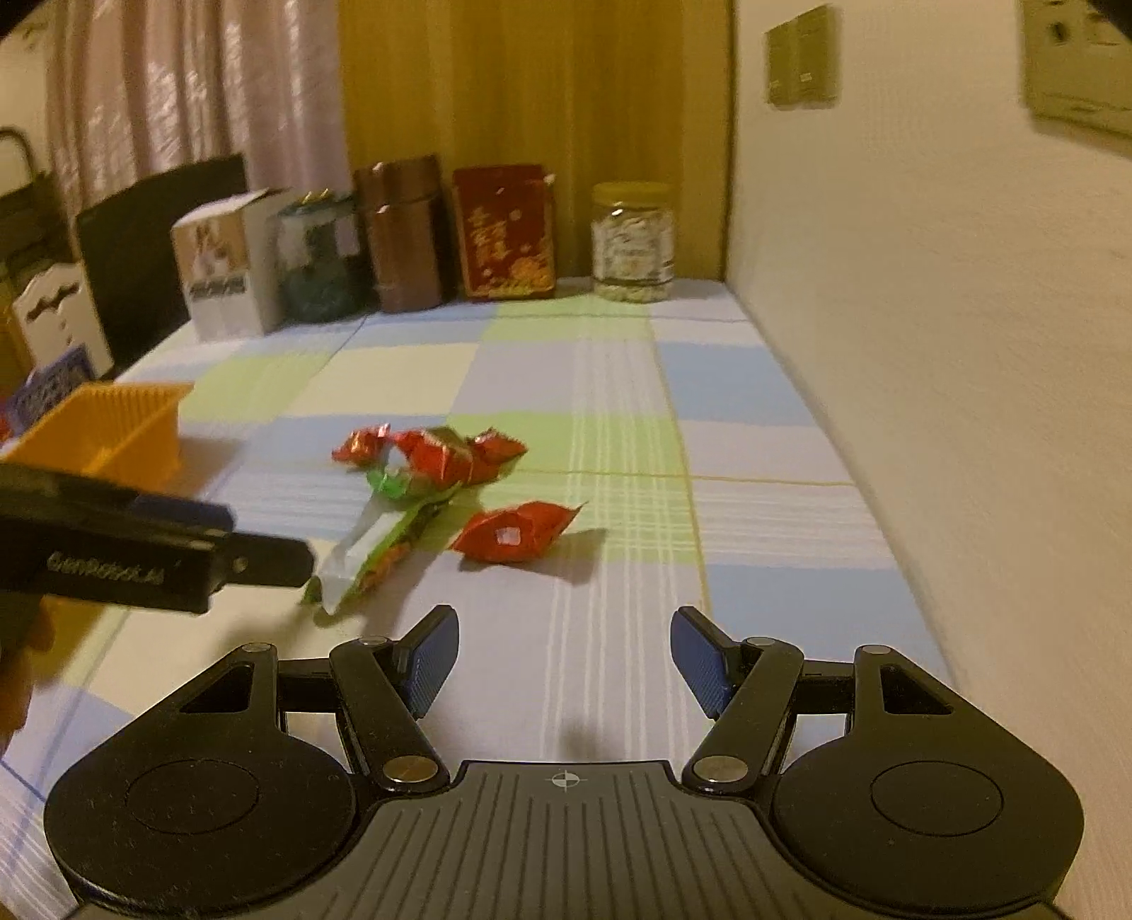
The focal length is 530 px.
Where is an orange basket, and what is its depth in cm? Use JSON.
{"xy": [115, 432], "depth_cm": 38.6}
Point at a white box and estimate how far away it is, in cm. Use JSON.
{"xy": [226, 240], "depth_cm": 51.7}
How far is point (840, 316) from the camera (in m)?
0.34
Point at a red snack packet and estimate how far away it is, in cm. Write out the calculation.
Position in the image: (509, 535)
Edge pixels: (450, 548), (570, 522)
Size in the image = √((570 - 450)² + (548 - 522)²) = 123 px
True size ≈ 6.4 cm
Distance from the camera = focal length × true size / size in the image = 530 × 6.4 / 123 = 27.6 cm
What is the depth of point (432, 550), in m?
0.29
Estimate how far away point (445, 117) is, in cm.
54.5
